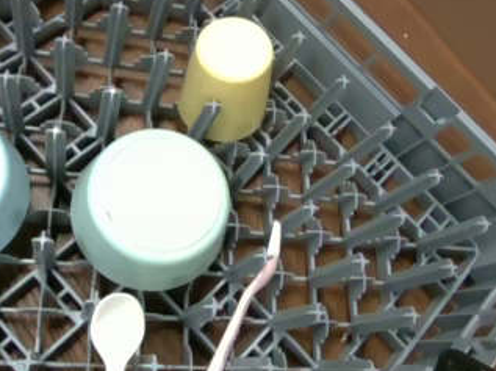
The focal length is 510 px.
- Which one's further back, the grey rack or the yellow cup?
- The grey rack, by depth.
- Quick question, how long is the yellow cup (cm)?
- About 10.3 cm, I think.
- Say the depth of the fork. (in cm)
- Depth: 37.8 cm.
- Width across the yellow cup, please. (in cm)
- Best guess: 6.6 cm.
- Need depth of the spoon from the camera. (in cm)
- Roughly 36.0 cm from the viewpoint.
